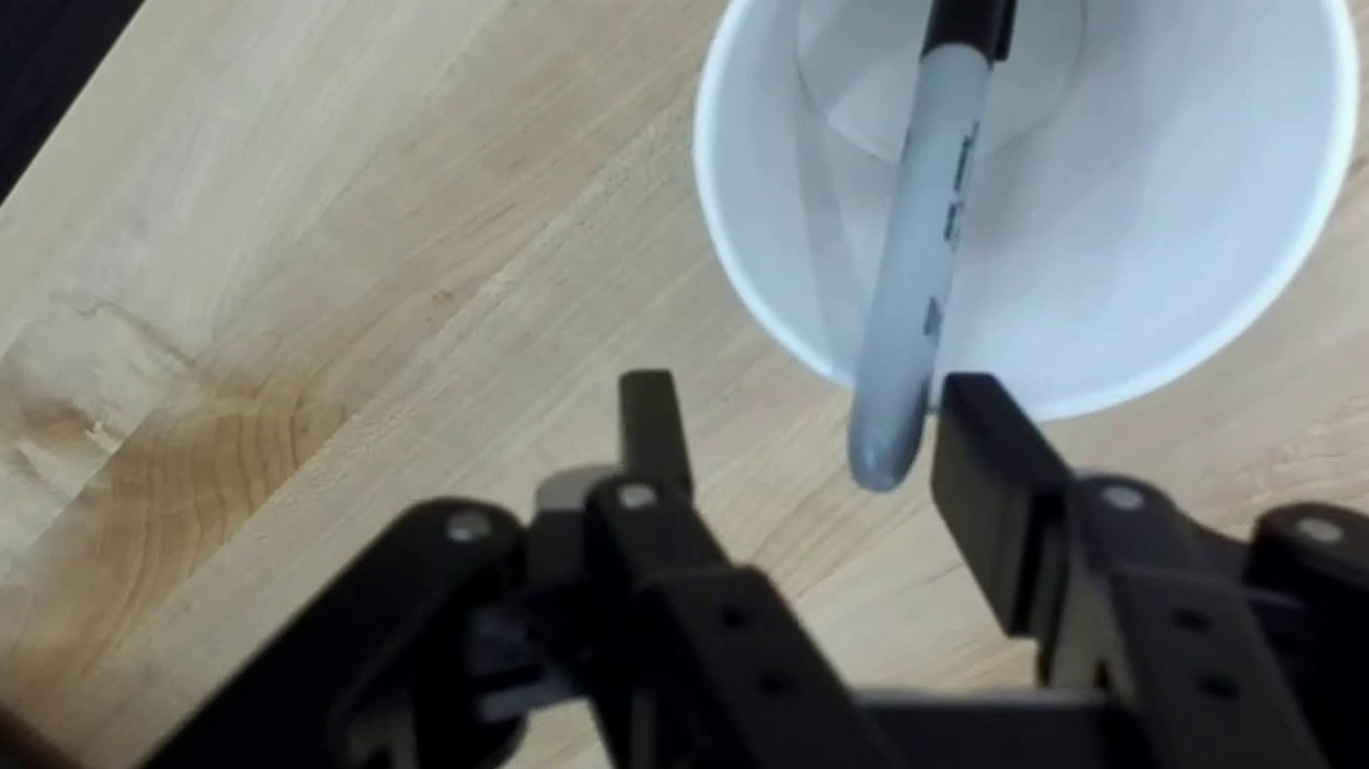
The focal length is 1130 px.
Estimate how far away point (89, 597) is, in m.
0.370
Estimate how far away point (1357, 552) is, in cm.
11.4
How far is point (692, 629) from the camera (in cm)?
9.5
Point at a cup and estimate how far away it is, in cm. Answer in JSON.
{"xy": [1165, 142], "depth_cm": 19.9}
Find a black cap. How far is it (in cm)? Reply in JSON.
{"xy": [974, 8], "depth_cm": 20.3}
